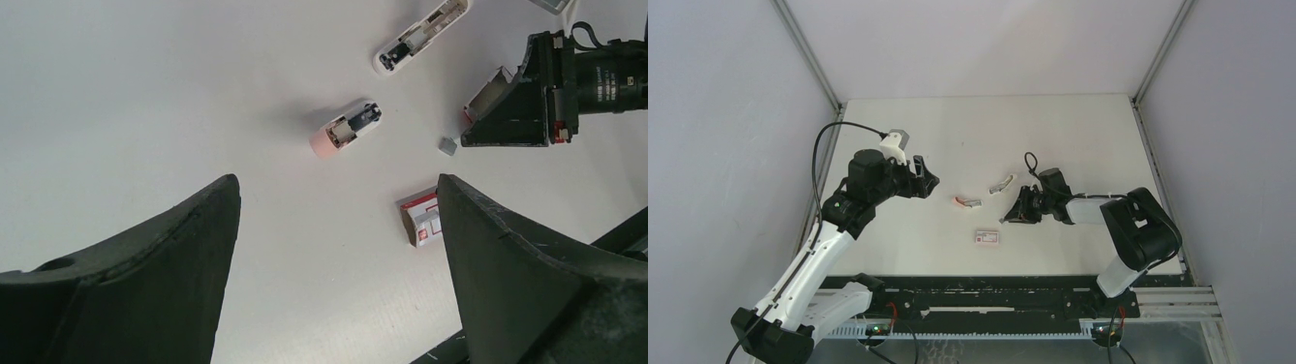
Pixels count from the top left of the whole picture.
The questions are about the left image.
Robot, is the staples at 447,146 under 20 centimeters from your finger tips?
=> No.
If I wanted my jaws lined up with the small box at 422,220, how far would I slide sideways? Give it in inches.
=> 3.0 inches to the right.
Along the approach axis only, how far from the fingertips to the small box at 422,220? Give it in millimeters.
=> 103 millimeters.
